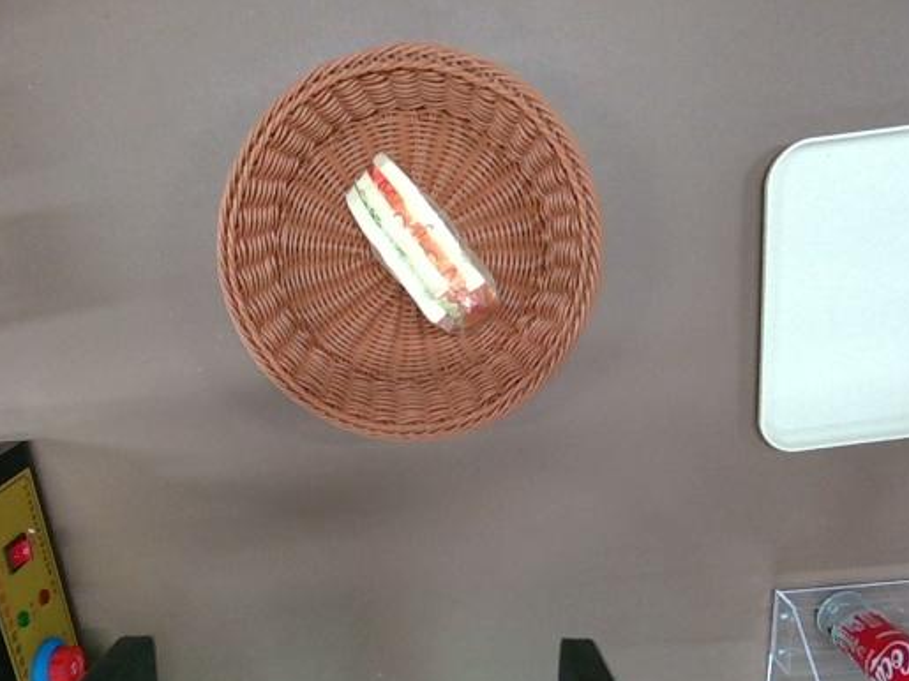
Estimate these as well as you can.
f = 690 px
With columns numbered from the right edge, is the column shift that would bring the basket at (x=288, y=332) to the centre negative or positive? negative
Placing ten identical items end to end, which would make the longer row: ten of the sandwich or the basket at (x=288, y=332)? the basket
